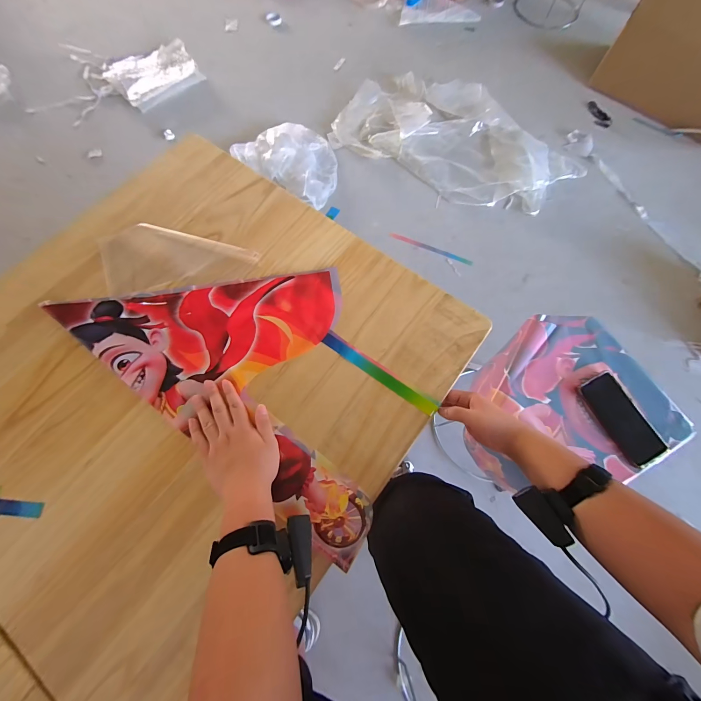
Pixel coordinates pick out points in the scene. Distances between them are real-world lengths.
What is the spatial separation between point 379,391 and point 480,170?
4.026ft

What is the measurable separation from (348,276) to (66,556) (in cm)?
59.7

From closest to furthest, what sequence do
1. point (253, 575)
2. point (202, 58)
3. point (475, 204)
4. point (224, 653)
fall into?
point (224, 653), point (253, 575), point (475, 204), point (202, 58)

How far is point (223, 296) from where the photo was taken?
54.0 centimetres

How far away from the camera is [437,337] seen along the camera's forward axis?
51.8 cm

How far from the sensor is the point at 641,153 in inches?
51.07

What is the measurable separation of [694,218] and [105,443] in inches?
85.23

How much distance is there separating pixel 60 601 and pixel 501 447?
0.649 meters

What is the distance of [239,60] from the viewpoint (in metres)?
1.506

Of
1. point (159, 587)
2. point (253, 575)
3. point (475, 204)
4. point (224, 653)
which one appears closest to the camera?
point (224, 653)

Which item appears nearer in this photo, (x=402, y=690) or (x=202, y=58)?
(x=402, y=690)

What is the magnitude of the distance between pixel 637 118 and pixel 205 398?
6.150 feet

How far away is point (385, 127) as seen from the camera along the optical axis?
1371 millimetres

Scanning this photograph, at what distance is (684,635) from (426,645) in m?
0.269

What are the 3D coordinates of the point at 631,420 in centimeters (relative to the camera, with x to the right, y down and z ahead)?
(52.6, 13.2, 57.0)

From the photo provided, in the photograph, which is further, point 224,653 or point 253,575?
point 253,575

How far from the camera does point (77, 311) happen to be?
53.0 cm

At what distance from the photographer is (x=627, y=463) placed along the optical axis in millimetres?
526

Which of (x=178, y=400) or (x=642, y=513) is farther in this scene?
(x=178, y=400)

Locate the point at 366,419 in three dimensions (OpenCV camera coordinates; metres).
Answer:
(0.025, 0.108, 0.475)

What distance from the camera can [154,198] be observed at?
0.619m

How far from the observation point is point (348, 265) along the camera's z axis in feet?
1.857

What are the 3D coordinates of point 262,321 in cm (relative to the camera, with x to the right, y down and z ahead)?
(-15.4, -5.0, 53.3)
